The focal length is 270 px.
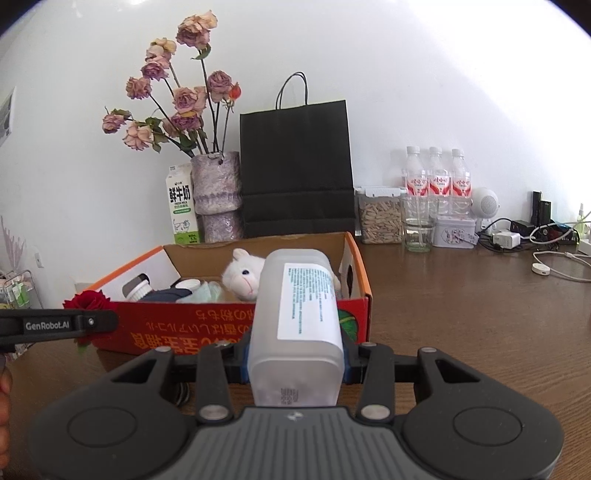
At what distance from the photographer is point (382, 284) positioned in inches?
15.86

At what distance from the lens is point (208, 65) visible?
0.613 metres

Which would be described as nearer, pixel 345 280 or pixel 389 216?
pixel 345 280

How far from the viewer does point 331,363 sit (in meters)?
0.088

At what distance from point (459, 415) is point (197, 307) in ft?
0.705

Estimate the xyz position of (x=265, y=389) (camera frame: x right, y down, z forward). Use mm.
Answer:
(-11, 44, 92)

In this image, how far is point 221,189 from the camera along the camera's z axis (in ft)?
2.037

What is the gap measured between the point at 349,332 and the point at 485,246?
50.2 cm

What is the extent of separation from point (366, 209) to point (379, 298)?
28.3 cm

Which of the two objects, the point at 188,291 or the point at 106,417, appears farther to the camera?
the point at 188,291

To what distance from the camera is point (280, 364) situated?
87 mm

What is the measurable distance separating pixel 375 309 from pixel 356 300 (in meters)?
0.137

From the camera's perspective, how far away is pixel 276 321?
9.8cm

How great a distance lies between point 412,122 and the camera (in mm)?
588

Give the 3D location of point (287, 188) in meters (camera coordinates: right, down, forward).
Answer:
(-0.019, -0.175, 0.601)

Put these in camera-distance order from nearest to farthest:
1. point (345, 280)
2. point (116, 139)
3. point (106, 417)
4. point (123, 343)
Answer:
point (106, 417) < point (123, 343) < point (345, 280) < point (116, 139)

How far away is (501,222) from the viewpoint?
0.602m

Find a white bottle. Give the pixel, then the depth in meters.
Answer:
(299,318), 0.099 meters
